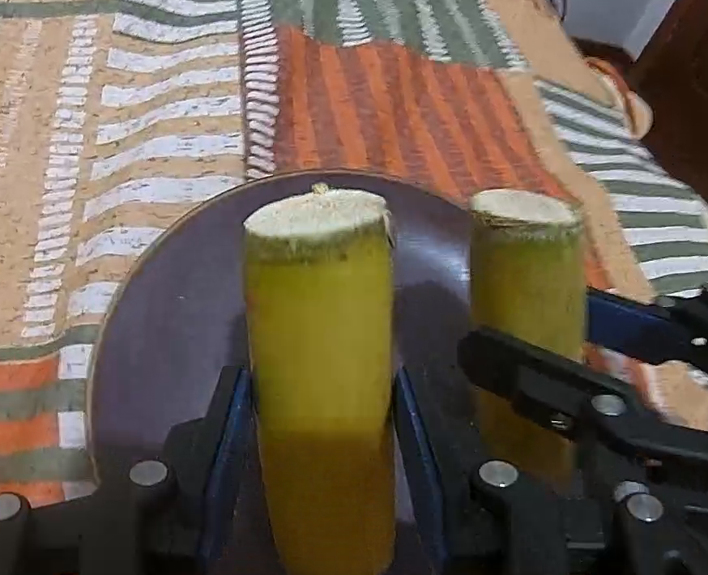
- Distance from camera to the surface at <556, 219> minus distance to the surface at <621, 499>: what is it? (in meters)
= 0.051
- Give me the depth of the dark purple plate at pixel <164, 330>. (in meters)
= 0.164
- Which sits in front relative to the camera, the surface at <122, 500> or the surface at <590, 385>?
= surface at <122, 500>
- Estimate how far the dark purple plate at pixel <164, 330> lies from the surface at <621, 499> in the physical scene. (in meters)
= 0.147
